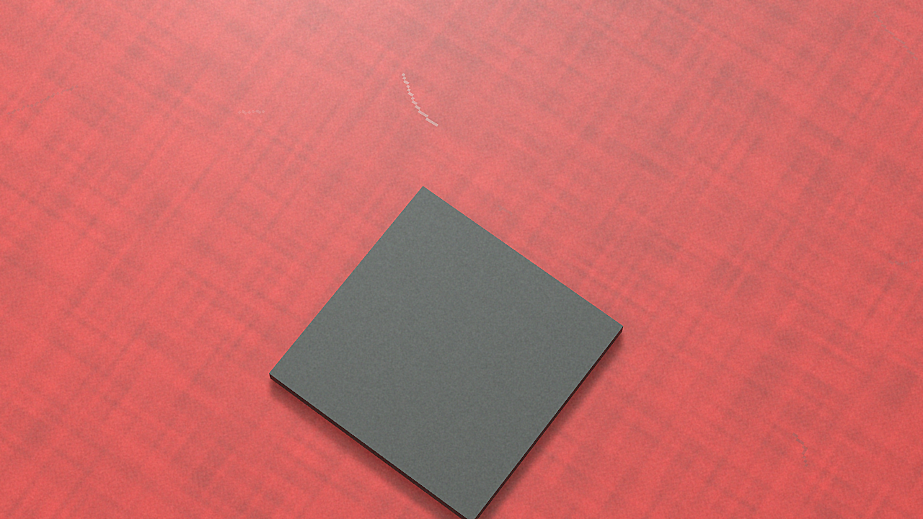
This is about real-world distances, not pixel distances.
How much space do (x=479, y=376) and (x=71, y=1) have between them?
13.7 centimetres

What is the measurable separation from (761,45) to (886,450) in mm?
103

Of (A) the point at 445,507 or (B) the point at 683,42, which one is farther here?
(B) the point at 683,42

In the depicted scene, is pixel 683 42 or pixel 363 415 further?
pixel 683 42

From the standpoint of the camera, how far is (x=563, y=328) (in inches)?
20.59

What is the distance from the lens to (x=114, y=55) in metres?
0.551

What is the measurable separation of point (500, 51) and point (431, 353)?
7.9cm

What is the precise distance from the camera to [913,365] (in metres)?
0.524

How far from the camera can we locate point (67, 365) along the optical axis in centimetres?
52.4

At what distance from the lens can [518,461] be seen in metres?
0.512

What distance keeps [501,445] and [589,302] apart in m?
0.039

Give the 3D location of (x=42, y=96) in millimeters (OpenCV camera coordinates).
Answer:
(-99, -39, 547)

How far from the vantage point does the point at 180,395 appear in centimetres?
52.1

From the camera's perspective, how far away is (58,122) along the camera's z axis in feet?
1.788

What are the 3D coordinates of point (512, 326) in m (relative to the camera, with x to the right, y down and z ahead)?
(0.011, 0.015, 0.523)

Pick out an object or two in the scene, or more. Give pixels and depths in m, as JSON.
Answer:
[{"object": "tile", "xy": [446, 354], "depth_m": 0.521}]

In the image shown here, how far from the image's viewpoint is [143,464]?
1.691 ft
